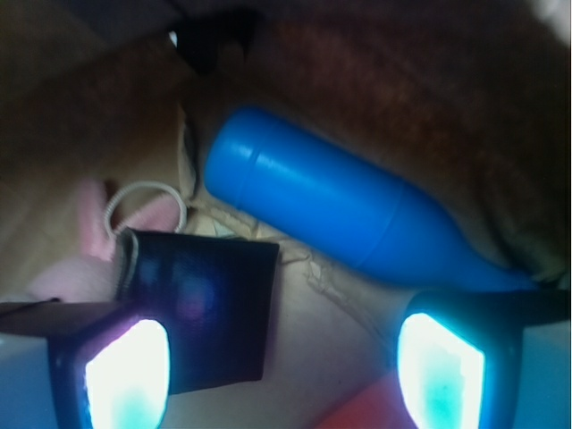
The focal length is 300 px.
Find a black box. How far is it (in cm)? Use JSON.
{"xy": [201, 308], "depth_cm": 7.9}
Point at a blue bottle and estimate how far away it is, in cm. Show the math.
Pixel: (349, 215)
Endpoints: (348, 264), (394, 176)
Span in pixels = sqrt((394 - 348)^2 + (264 - 176)^2) = 99 px
Physical span ≈ 2.9 cm
Distance = focal length * physical span / span in pixels = 300 * 2.9 / 99 = 8.8 cm
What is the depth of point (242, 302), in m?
0.086
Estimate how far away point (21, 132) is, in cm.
9.9
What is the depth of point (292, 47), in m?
0.102
